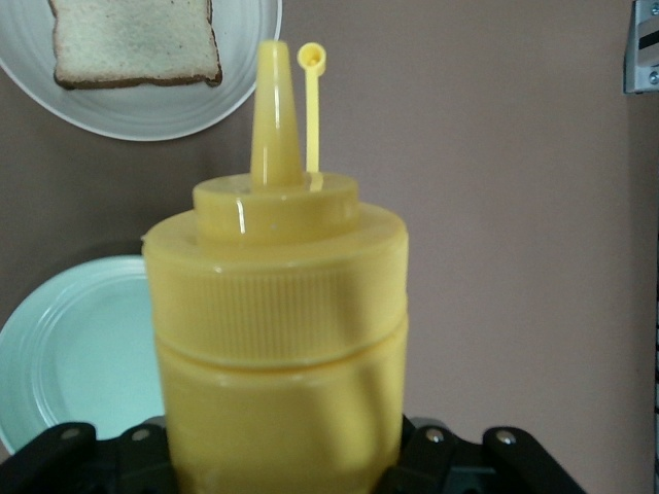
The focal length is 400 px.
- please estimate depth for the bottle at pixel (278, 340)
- I'd estimate 2.9 inches.
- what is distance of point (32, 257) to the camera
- It's 11.7 inches away.
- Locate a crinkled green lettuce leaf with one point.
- I don't see any crinkled green lettuce leaf in this image.
